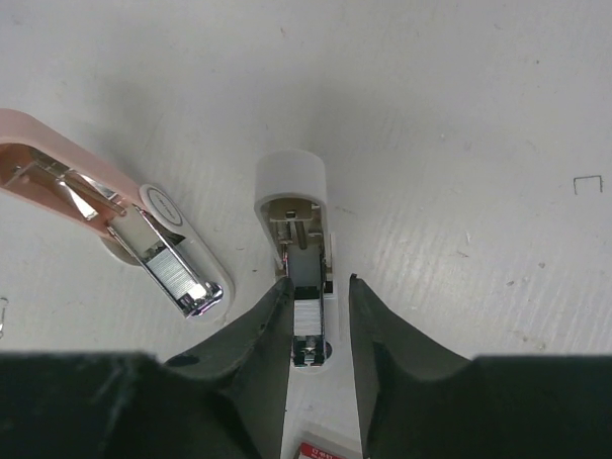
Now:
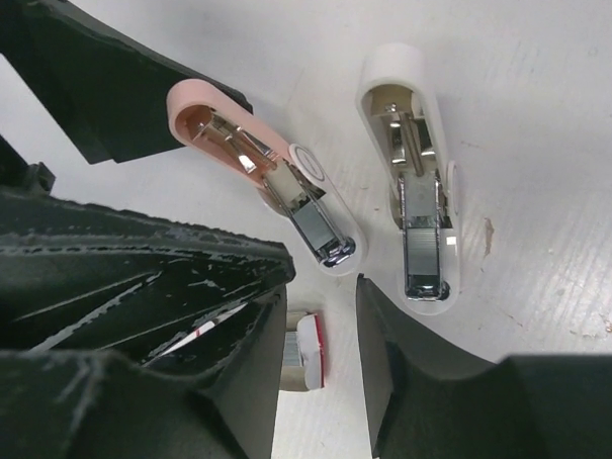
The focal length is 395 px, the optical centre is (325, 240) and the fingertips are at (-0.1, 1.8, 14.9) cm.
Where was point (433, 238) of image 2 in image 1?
[317, 306]
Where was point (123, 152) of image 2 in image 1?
out of view
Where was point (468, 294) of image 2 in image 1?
[346, 346]
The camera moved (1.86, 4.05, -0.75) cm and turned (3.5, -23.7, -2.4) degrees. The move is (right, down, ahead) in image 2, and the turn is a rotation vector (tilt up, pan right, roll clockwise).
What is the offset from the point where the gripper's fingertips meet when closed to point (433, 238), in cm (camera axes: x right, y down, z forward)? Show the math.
In image 1: (317, 306)
Lens distortion: small
Without the rotation = (317, 306) rotated by (-3.5, 23.7, 2.4) degrees = (486, 341)
Shift in y = 341 − 238 = 103 px
Pixels from centre = 341 − 240 = 101 px
Depth = (focal length × move down − pixels from centre × move ahead) ÷ shift = (395 × 4.05 − 101 × (-0.75)) ÷ 103 = (1599.75 − (-75.75)) ÷ 103 = 1675.5 ÷ 103 = 16.3 cm
Right of the camera = (x − centre x) × depth ÷ focal length = (433 − 325) × 16.3 ÷ 395 = 4.5 cm
Down from the camera = (y − centre y) × depth ÷ focal length = (238 − 240) × 16.3 ÷ 395 = -0.1 cm
Offset = (right, down, depth) − fingertips = (4.5, -0.1, 16.3) − (-0.1, 1.8, 14.9) = (4.6, -1.9, 1.4) cm
Would the fingertips close on that exact spot? no
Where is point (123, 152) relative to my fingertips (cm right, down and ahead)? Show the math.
In image 1: out of view, so can't triangulate
Depth by eye ≈ 17.3 cm
Right of the camera = (x − centre x) × depth ÷ focal length = (123 − 325) × 17.3 ÷ 395 = -8.8 cm
Down from the camera = (y − centre y) × depth ÷ focal length = (152 − 240) × 17.3 ÷ 395 = -3.9 cm
Offset = (right, down, depth) − fingertips = (-8.8, -3.9, 17.3) − (-0.1, 1.8, 14.9) = (-8.7, -5.7, 2.4) cm
Would the fingertips close on that exact spot? no
